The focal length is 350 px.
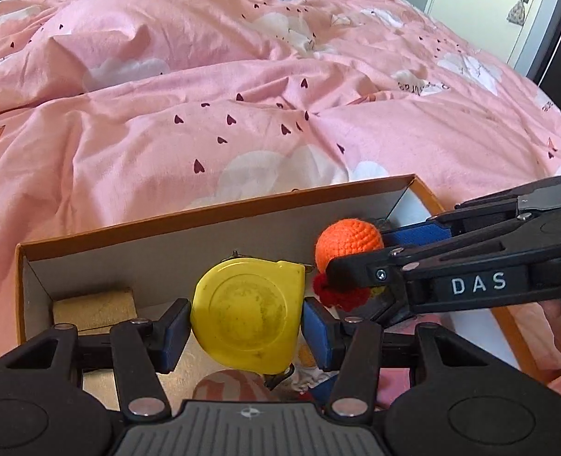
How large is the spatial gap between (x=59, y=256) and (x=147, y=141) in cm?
19.0

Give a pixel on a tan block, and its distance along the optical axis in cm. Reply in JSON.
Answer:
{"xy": [95, 310], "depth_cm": 19.7}

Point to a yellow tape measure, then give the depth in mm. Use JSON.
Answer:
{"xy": [248, 317], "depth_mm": 143}

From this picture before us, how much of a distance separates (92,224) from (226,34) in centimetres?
37.8

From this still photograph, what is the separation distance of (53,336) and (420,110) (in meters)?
0.416

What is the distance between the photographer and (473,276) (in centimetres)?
10.4

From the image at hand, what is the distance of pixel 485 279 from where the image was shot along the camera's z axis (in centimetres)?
10.0

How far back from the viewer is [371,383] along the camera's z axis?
0.230 ft

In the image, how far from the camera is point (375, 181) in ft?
0.836

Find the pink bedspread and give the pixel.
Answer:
[202, 99]

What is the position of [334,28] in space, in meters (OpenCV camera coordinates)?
(0.144, -0.496, 0.755)

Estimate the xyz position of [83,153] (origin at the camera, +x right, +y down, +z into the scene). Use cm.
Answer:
(-20.3, -7.8, 31.1)

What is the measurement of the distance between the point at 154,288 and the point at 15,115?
34.7 cm

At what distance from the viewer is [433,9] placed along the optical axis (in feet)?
6.530

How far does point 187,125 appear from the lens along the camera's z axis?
363 mm

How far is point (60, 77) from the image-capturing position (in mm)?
398

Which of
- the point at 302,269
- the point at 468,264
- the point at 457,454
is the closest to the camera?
the point at 457,454

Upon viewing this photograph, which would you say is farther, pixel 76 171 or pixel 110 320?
pixel 76 171

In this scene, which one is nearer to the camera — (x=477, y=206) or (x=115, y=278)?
(x=477, y=206)

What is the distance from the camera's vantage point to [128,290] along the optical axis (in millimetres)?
214
